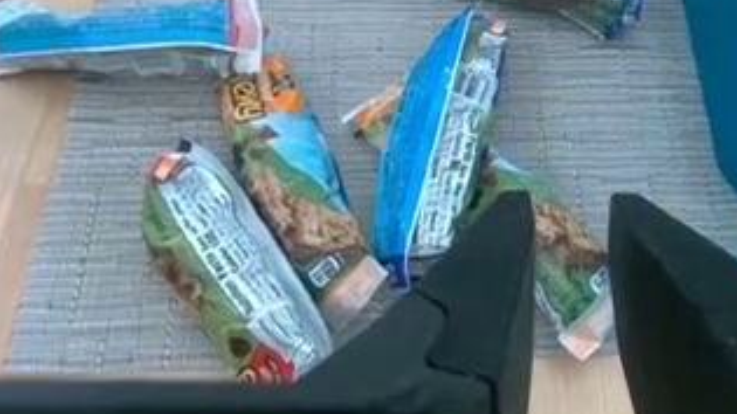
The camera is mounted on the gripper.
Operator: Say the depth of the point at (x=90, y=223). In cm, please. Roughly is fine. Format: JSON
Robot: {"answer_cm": 31}
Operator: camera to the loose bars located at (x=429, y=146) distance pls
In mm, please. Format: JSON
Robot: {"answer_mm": 280}
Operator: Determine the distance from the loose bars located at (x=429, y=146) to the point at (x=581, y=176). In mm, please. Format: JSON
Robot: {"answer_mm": 71}
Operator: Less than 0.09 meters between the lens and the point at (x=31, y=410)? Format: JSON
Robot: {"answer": true}
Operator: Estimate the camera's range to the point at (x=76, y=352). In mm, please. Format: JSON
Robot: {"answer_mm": 293}
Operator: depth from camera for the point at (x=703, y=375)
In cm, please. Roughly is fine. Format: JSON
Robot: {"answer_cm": 7}
